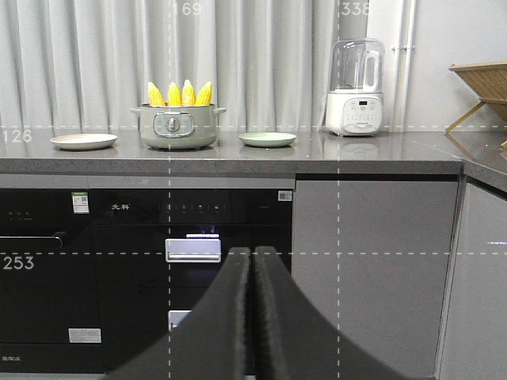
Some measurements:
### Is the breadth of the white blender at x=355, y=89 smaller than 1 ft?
Yes.

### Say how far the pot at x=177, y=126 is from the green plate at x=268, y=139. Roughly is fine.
1 ft.

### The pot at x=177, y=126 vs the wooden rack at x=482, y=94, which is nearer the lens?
The pot.

